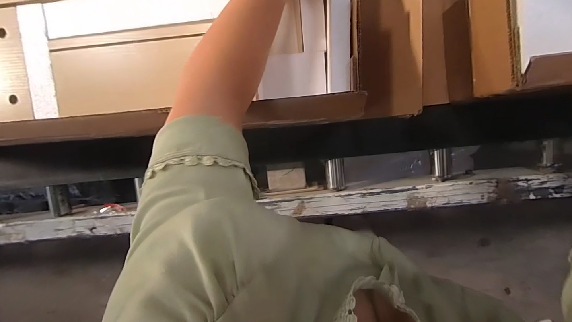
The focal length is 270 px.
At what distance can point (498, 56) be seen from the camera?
34.1 centimetres

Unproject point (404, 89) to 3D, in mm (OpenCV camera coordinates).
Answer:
(171, -104, 384)

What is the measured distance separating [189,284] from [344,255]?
0.686 ft

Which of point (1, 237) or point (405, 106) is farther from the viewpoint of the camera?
point (1, 237)

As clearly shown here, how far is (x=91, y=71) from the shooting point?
454mm

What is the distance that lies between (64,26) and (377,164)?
750mm

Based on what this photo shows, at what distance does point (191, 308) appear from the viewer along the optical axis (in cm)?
13.6

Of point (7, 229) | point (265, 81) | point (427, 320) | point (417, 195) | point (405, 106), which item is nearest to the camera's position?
point (427, 320)

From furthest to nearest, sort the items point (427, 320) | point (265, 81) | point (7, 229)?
1. point (7, 229)
2. point (265, 81)
3. point (427, 320)

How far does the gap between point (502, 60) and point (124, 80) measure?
23.96 inches

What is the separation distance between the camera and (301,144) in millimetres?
562

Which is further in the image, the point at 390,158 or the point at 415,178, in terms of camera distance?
the point at 390,158

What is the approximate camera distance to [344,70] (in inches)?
14.06

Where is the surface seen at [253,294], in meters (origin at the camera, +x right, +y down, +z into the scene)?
(-0.020, 0.082, 0.163)

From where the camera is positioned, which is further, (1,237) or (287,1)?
(1,237)

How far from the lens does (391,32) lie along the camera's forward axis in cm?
39.4

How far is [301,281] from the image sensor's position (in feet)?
0.769

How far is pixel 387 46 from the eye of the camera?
402mm

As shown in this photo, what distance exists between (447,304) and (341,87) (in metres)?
0.272

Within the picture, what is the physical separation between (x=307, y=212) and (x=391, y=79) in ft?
0.935

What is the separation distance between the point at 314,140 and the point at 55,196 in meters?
0.569

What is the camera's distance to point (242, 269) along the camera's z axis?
0.528 feet

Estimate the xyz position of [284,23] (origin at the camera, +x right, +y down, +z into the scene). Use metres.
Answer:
(-0.002, -0.217, 0.420)
